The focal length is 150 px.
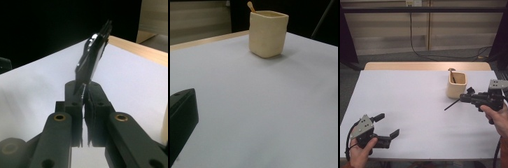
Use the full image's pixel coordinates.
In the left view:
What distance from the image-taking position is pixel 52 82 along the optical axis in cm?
46.1

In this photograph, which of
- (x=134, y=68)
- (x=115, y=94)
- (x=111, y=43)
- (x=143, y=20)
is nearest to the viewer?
(x=115, y=94)

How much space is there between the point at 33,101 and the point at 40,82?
3.28 inches

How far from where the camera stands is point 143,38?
6.366ft

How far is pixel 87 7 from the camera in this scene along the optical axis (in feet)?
3.333

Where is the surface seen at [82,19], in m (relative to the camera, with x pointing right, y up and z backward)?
(-0.009, 0.438, -1.031)

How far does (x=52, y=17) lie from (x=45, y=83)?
2.001 feet

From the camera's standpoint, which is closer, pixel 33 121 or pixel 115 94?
pixel 33 121

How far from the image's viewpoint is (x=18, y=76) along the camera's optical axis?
0.522 meters

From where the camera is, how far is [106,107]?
7.5cm

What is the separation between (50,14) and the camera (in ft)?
2.937

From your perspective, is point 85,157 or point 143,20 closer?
point 85,157

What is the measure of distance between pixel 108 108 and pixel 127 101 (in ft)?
0.981

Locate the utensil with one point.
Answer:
(92, 57)

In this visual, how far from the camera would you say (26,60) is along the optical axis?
93.9 cm

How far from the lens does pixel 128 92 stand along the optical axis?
0.382 metres

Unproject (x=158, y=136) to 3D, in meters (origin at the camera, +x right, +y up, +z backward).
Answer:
(0.130, -0.093, -0.283)

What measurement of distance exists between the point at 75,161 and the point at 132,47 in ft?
1.600
